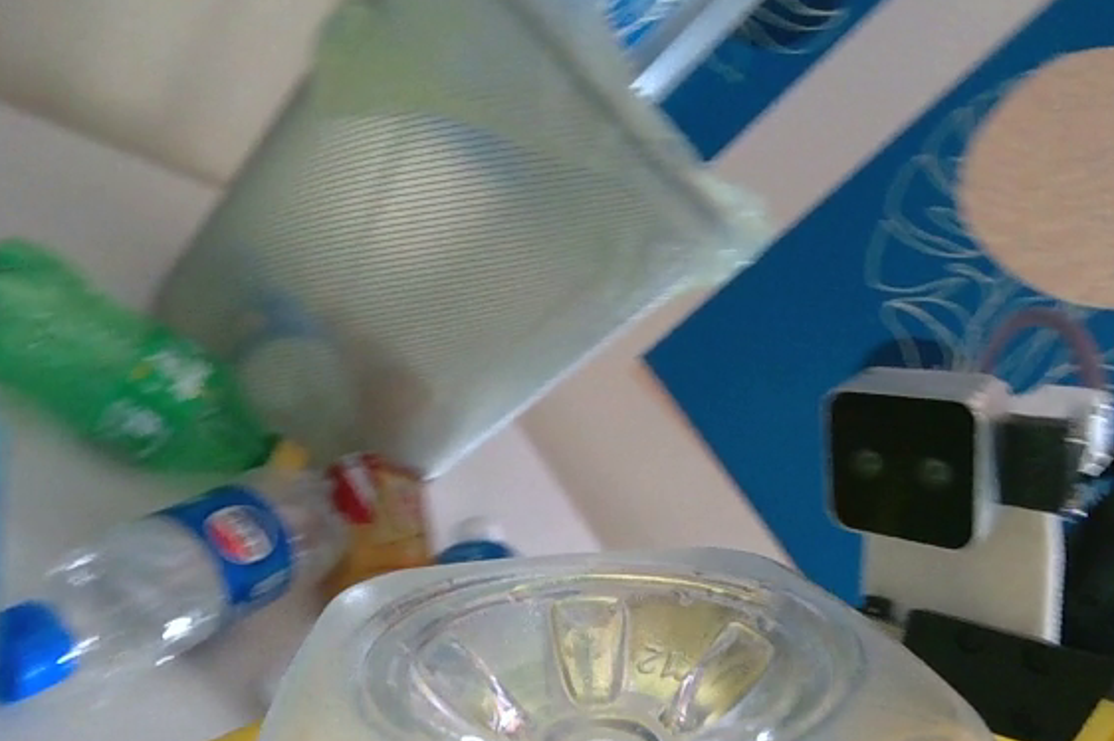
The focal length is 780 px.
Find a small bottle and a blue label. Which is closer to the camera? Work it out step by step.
Small bottle: at (135, 597), depth: about 28.3 cm
Blue label: at (232, 518), depth: about 32.2 cm
Compare the depths: 28.3 < 32.2
Closer to the camera: small bottle
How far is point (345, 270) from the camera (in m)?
0.390
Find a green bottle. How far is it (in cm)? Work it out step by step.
Position in the image: (135, 387)
Endpoints: (79, 431), (147, 320)
Span in the image = sqrt((147 - 79)^2 + (431 - 320)^2) = 130 px
Physical span: about 5.9 cm
Distance from the camera = focal length * physical span / span in the image = 780 * 5.9 / 130 = 35.4 cm
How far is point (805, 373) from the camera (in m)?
0.757
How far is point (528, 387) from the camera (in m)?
0.473
